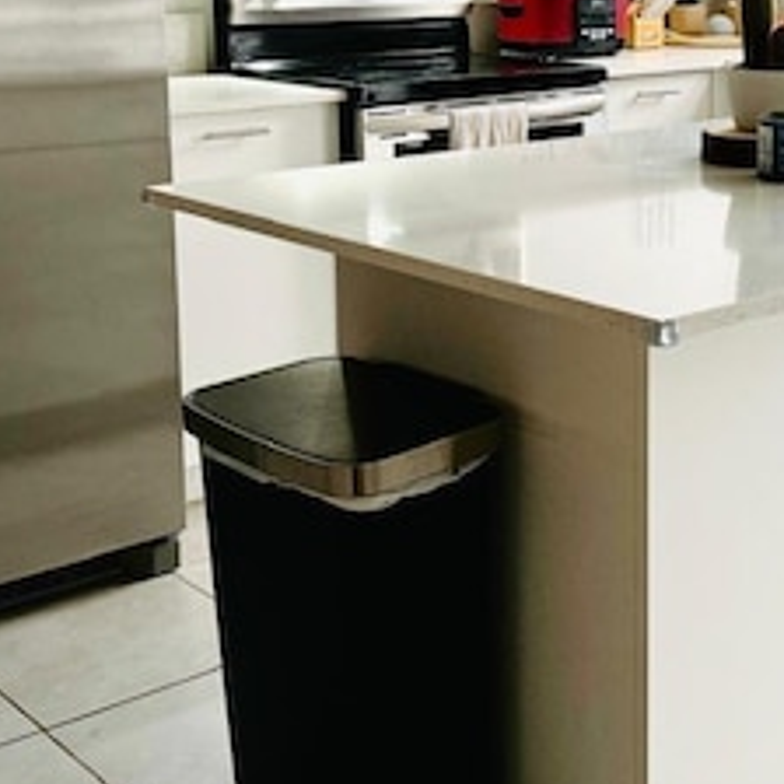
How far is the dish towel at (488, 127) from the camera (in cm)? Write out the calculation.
Edges: (447, 129), (529, 122)
Real size ≈ 19.8 cm
Apparent size = sqrt((529 - 447)^2 + (129 - 122)^2) = 82 px
Focal length ≈ 1530 px
Depth = focal length * real size / apparent size = 1530 * 19.8 / 82 = 369.4 cm
